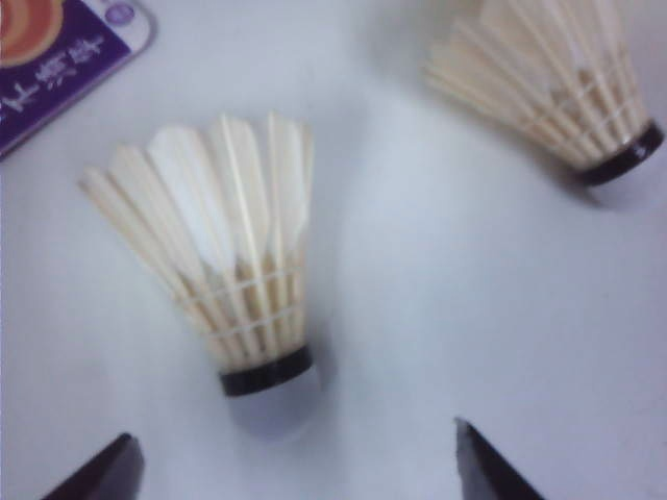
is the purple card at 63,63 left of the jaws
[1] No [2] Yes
2
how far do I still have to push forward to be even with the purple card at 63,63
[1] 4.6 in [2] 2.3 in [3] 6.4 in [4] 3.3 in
1
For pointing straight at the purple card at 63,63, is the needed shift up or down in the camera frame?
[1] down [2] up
2
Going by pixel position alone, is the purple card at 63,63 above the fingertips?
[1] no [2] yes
2
